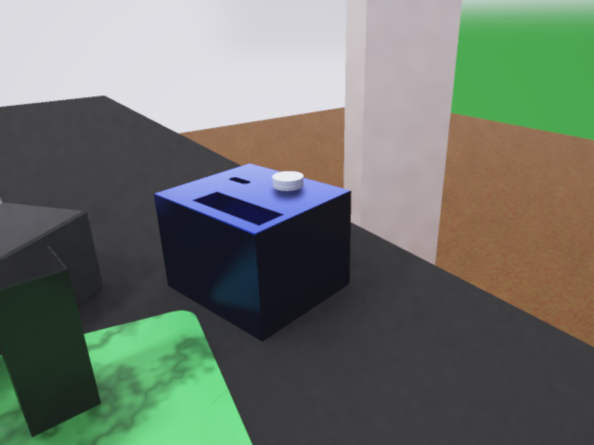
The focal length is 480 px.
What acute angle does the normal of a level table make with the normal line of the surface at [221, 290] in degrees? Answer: 90 degrees
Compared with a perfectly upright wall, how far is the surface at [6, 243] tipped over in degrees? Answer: 90 degrees
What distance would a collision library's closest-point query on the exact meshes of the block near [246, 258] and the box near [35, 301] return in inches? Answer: 3 in
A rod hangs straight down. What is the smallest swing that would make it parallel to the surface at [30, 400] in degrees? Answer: 0 degrees
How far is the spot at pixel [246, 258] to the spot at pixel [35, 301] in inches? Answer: 4 in
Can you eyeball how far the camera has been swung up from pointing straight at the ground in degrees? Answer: 66 degrees
